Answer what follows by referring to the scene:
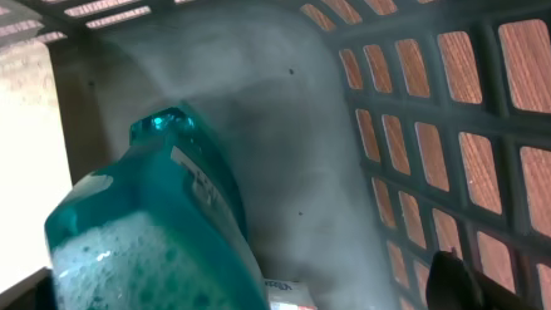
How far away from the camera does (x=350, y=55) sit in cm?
17.4

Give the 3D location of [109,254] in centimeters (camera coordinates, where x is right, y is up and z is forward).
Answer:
(-3.0, -1.8, 7.3)

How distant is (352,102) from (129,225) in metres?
0.139

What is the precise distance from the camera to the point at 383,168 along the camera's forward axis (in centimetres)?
18.8

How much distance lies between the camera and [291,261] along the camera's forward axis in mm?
226

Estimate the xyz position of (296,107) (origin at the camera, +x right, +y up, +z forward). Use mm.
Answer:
(11, 24, 207)

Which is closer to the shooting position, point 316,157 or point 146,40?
point 146,40

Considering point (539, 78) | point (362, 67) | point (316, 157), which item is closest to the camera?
point (539, 78)

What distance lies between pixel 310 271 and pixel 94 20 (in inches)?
6.54

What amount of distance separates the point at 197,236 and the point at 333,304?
0.591 feet

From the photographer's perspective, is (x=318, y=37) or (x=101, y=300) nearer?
(x=101, y=300)

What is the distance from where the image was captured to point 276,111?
206 mm

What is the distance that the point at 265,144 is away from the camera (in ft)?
0.687

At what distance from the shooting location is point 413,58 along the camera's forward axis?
13.4cm

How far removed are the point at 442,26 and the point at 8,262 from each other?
0.517 ft

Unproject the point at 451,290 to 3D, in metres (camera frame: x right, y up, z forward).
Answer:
(0.036, -0.028, 0.087)

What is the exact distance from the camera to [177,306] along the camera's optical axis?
0.072 meters

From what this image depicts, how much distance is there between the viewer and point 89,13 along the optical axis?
142 mm

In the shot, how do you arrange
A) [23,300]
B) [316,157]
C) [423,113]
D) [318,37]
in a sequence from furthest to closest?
[316,157] > [318,37] > [423,113] > [23,300]

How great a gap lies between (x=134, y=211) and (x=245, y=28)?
0.137m

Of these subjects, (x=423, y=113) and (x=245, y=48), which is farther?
(x=245, y=48)

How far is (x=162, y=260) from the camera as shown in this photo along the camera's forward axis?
7.4cm

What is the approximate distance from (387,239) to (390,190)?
0.036 m
